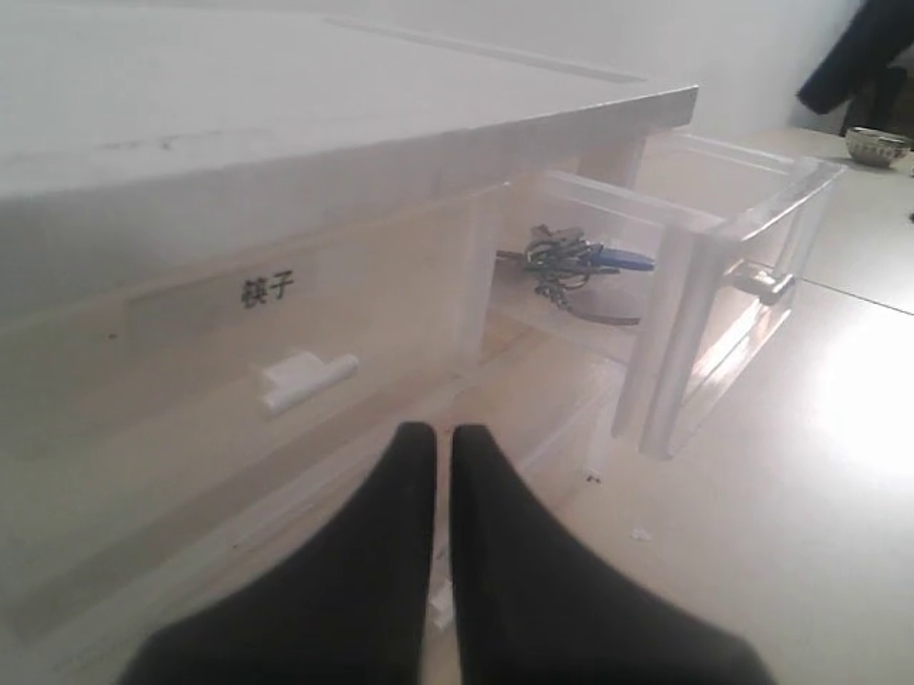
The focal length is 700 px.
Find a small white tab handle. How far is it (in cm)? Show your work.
Pixel: (300, 377)
Endpoints: (297, 355), (316, 393)
Span in pixels = √((316 − 297)² + (393 − 355)²) = 42 px
True span ≈ 1.4 cm
Depth = focal length × true span / span in pixels = 700 × 1.4 / 42 = 23.3 cm
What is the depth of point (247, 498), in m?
0.23
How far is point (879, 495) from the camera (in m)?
0.45
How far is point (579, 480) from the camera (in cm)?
43.1
